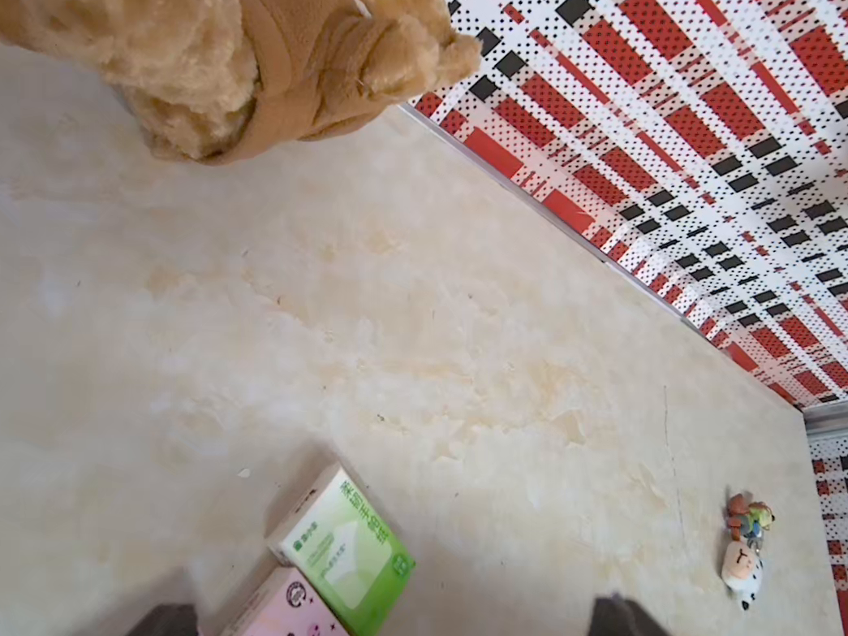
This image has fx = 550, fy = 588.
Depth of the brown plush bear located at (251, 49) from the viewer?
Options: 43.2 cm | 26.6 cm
26.6 cm
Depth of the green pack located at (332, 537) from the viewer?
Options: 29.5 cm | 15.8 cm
29.5 cm
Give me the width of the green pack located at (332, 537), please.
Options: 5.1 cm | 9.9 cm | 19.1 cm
5.1 cm
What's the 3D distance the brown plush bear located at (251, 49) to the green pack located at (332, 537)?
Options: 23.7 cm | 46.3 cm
23.7 cm
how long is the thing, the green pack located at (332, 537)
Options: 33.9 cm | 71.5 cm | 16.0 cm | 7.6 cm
7.6 cm
